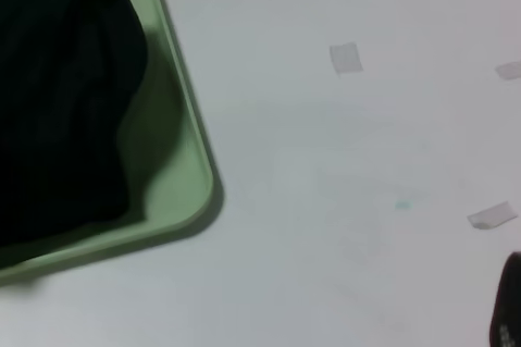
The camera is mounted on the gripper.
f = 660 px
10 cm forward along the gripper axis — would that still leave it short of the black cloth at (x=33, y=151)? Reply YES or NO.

YES.

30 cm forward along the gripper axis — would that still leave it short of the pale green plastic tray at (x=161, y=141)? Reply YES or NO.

NO.

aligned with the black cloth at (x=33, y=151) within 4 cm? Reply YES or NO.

NO.

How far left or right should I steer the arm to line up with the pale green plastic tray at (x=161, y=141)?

1.9 cm left, roughly.

